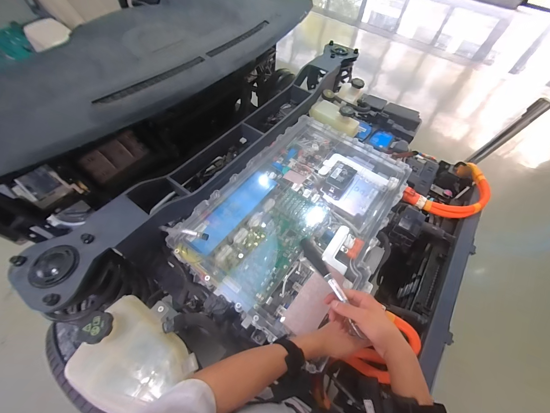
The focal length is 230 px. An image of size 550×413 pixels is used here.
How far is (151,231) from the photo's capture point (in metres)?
0.56

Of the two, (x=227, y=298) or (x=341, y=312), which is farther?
(x=227, y=298)

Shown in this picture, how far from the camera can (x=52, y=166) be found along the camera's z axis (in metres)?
0.55

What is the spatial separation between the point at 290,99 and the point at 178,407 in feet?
3.25

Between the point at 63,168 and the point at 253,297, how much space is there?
567 millimetres

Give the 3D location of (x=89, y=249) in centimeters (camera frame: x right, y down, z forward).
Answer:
(-36.6, 8.4, 46.3)

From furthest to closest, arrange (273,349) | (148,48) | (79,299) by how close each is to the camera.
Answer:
(148,48) → (79,299) → (273,349)

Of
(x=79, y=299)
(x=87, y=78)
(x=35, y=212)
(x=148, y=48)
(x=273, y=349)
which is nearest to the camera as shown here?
(x=273, y=349)

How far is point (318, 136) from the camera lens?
2.835ft

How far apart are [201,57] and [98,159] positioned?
15.39 inches

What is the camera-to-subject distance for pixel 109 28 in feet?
2.29

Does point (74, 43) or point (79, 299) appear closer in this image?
point (79, 299)

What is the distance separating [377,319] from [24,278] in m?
0.62

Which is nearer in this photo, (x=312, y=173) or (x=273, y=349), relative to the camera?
(x=273, y=349)

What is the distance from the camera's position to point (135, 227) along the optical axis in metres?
0.51

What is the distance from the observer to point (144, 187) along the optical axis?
0.59m

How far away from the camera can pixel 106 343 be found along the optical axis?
427mm

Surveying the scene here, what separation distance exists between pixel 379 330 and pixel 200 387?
26.6 centimetres

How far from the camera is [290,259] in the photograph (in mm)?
598

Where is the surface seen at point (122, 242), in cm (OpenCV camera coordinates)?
(-32.1, 7.5, 49.5)

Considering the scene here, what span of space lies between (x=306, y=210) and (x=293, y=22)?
2.288 ft

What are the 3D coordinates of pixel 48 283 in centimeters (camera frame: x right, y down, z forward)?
(-41.4, 14.1, 42.9)

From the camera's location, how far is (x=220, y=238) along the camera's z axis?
0.63 meters
